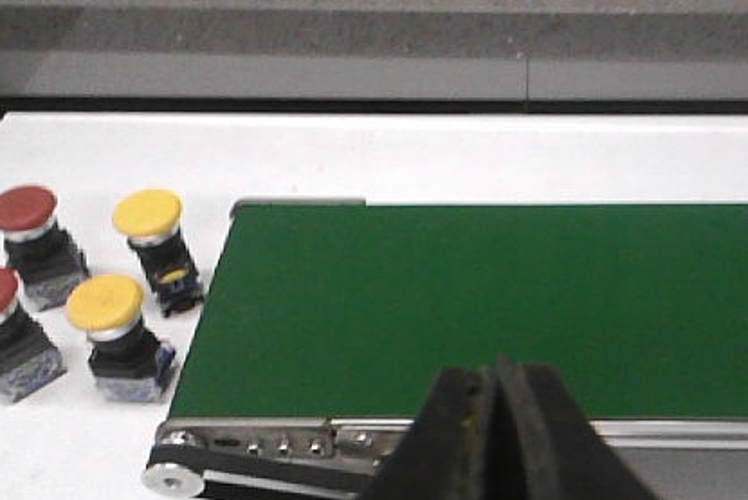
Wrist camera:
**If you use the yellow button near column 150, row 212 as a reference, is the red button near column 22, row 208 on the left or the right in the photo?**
left

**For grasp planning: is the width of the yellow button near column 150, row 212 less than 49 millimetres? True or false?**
True.

